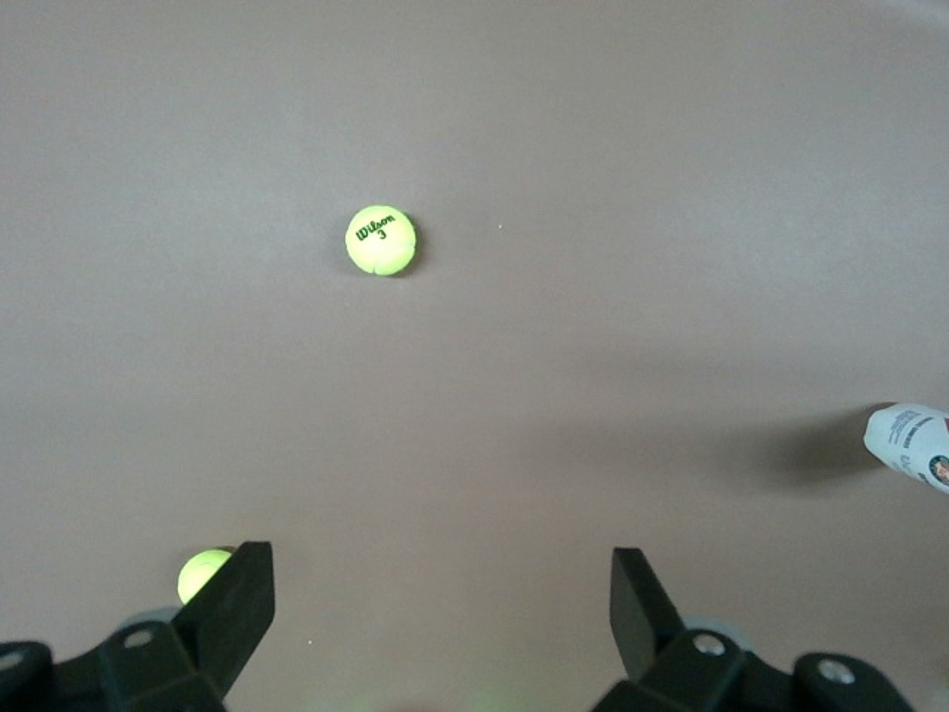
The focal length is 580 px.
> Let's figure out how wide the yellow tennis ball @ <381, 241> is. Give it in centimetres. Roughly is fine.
7
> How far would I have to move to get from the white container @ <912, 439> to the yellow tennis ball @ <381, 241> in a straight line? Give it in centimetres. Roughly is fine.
56
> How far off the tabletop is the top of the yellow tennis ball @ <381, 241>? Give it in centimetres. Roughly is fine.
6
